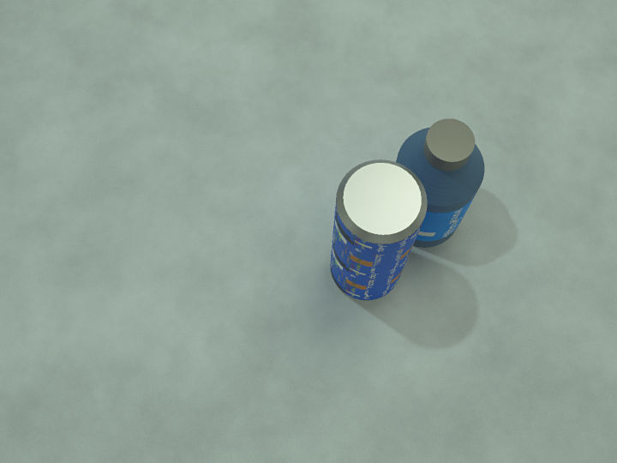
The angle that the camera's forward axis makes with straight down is 20°.
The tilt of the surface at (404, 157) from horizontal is 55°.
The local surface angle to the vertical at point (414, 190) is 89°.
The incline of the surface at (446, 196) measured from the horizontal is 55°.
